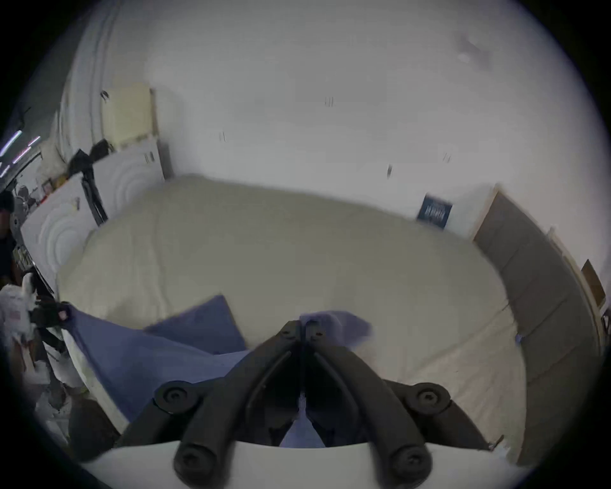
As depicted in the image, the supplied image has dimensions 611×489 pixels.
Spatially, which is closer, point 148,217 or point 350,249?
point 350,249

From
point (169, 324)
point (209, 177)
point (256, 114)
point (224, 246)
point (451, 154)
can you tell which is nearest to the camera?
point (169, 324)

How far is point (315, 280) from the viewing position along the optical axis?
0.462 metres

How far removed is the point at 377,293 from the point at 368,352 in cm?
16.5

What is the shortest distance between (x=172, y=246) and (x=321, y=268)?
1.628ft

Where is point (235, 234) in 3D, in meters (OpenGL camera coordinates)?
(-0.241, 0.037, -0.587)

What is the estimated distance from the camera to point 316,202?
2.710 feet

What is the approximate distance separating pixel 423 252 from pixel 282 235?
0.523 m

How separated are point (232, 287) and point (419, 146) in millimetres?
927

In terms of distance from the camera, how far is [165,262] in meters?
0.450

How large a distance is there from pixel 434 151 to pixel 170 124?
1.721 metres

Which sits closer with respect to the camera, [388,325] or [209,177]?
[388,325]

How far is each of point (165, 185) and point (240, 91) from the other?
2.520 feet

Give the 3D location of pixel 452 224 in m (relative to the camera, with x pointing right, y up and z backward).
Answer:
(0.817, 0.111, -0.783)

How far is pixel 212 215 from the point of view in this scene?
676 mm

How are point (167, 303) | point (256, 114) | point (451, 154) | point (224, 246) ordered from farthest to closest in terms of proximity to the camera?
point (256, 114) > point (451, 154) > point (224, 246) > point (167, 303)

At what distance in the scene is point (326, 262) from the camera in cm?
51.8

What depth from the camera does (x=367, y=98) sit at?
0.594 metres

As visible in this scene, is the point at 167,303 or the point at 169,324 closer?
the point at 169,324

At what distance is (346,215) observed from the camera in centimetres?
75.5

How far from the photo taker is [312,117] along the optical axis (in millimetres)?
721

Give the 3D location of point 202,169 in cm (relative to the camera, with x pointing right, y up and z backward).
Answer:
(-72.9, 53.5, -108.0)

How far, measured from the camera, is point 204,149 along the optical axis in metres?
0.982
